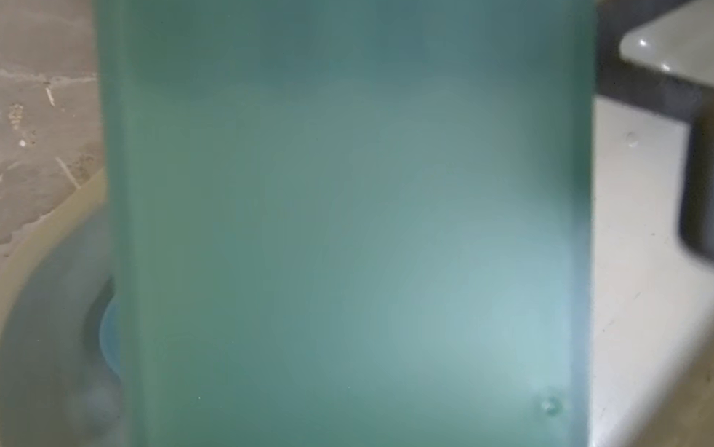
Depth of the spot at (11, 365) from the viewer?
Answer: 0.149 m
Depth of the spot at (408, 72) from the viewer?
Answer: 0.066 m
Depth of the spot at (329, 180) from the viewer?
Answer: 0.067 m
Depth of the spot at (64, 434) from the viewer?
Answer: 0.165 m
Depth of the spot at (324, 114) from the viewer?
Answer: 0.066 m
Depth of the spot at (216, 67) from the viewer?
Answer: 0.066 m
